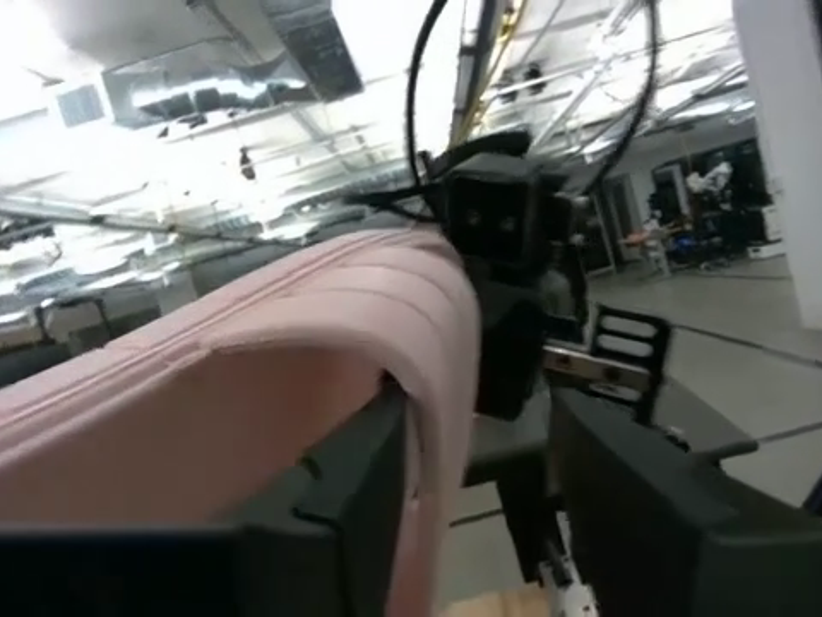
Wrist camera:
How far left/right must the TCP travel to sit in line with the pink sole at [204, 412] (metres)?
Left by 0.067 metres.
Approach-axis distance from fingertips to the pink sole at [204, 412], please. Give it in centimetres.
~2.5 centimetres.
